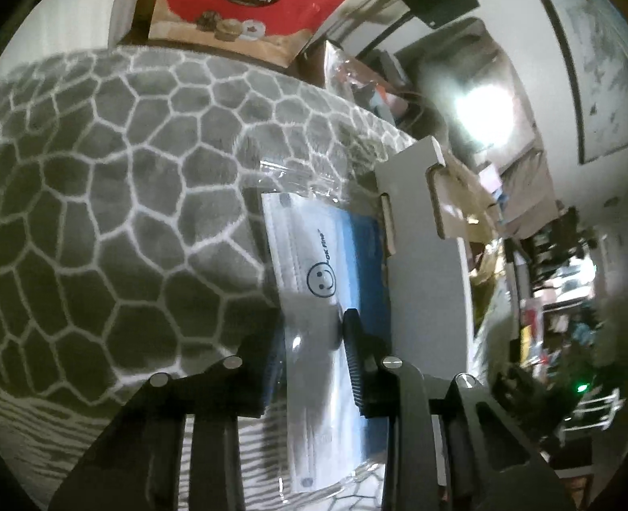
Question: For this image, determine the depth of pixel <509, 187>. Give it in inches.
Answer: Approximately 40.4 inches

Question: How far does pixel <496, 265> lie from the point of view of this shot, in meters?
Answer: Approximately 0.188 meters

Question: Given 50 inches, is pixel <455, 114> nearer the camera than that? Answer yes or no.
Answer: Yes

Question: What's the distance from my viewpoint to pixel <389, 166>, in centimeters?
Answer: Approximately 18.5 centimeters

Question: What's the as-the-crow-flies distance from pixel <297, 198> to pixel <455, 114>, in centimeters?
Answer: Approximately 65.9 centimeters

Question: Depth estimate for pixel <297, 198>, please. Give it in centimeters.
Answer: Approximately 14.6 centimeters

